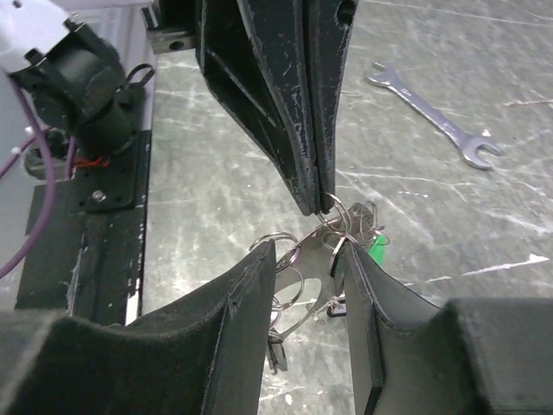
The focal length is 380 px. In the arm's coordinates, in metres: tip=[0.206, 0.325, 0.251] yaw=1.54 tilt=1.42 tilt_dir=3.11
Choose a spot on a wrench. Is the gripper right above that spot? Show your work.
Wrench: at (470, 143)
Spot straight below the gripper: (314, 358)
Offset right in the image ≈ 0.197 m
Offset up in the image ≈ 0.259 m
Image right, in the arm's axes = (cos(yaw), sin(yaw)) = (cos(1.54), sin(1.54)) = (0.031, 1.000)
Image up, in the arm's axes = (-sin(yaw), cos(yaw)) = (-1.000, 0.031)
Move = offset right × image right + offset up × image up = 0.197 × (0.031, 1.000) + 0.259 × (-1.000, 0.031) = (-0.253, 0.205) m
New position = tip + move = (0.206, 0.325) + (-0.253, 0.205) = (-0.047, 0.530) m
Distance to move = √((-0.253)² + 0.205²) = 0.326 m
Lined up (within 0.02 m)? 0.326 ≥ 0.02, so no
